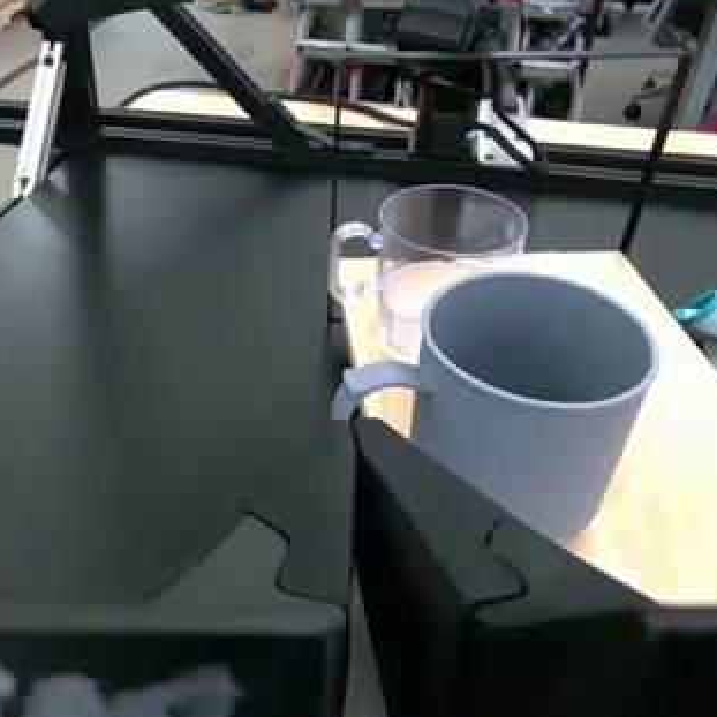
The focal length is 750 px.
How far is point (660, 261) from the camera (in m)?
0.563
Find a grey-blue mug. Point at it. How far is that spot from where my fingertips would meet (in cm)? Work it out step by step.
Where the fingertips would meet: at (346, 452), depth ≈ 10.9 cm
Grey-blue mug: at (519, 429), depth ≈ 25.7 cm
Forward = object depth - fingertip depth = 25.7 - 10.9 = 14.8 cm
Right of the fingertips ≈ 7.4 cm
Down from the fingertips ≈ 1.7 cm
Straight-line distance = √(forward² + right² + down²) = √(14.8² + 7.4² + 1.7²) = 16.6 cm
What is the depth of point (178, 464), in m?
0.403
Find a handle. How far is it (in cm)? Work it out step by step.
Position in the image: (388, 374)
Opposite edges: (335, 399), (415, 369)
Size in pixels = √((415 - 335)² + (399 - 369)²) = 85 px
Real size ≈ 3.2 cm
Distance from the camera = focal length × real size / size in pixels = 750 × 3.2 / 85 = 28.2 cm
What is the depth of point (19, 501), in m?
0.382
